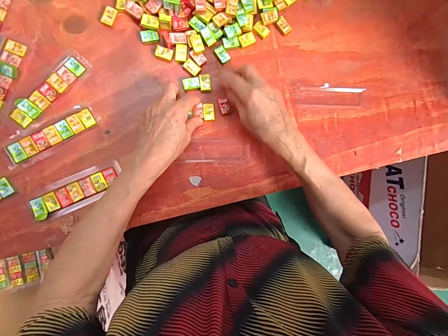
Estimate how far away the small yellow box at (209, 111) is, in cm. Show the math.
Opposite edges: (208, 103), (209, 120)
Physical span ≈ 2.8 cm
Apparent span = √((209 - 208)² + (120 - 103)²) = 17 px
Focal length ≈ 250 px
Distance = focal length × physical span / apparent span = 250 × 2.8 / 17 = 41.2 cm
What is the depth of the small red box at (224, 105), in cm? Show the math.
Opposite edges: (219, 98), (225, 114)
Physical span ≈ 2.7 cm
Apparent span = √((225 - 219)² + (114 - 98)²) = 17 px
Distance = focal length × physical span / apparent span = 250 × 2.7 / 17 = 39.7 cm
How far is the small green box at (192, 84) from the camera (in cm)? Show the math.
Opposite edges: (182, 84), (199, 82)
Physical span ≈ 2.7 cm
Apparent span = √((199 - 182)² + (84 - 82)²) = 17 px
Distance = focal length × physical span / apparent span = 250 × 2.7 / 17 = 39.7 cm
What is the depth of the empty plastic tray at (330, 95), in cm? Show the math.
Opposite edges: (296, 93), (362, 95)
Physical span ≈ 11.5 cm
Apparent span = √((362 - 296)² + (95 - 93)²) = 66 px
Distance = focal length × physical span / apparent span = 250 × 11.5 / 66 = 43.6 cm
